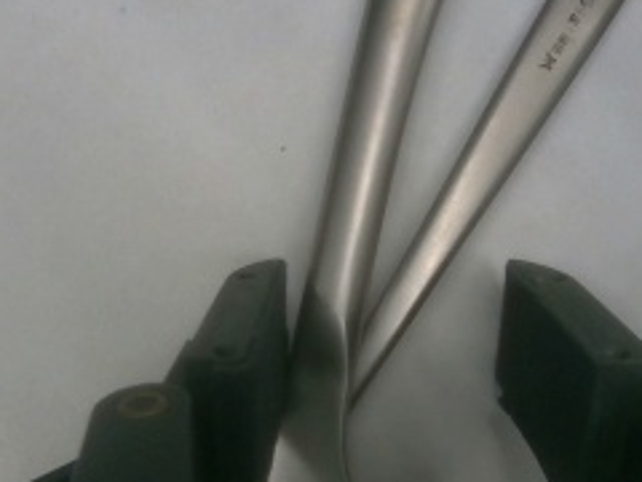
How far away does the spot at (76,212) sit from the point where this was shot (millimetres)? 117 mm
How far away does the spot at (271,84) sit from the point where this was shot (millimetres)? 118 mm
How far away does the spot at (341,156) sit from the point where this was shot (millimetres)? 113 mm
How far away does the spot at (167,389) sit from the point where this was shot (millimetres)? 66 mm
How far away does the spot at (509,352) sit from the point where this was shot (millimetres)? 91 mm
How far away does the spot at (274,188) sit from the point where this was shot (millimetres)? 115 mm
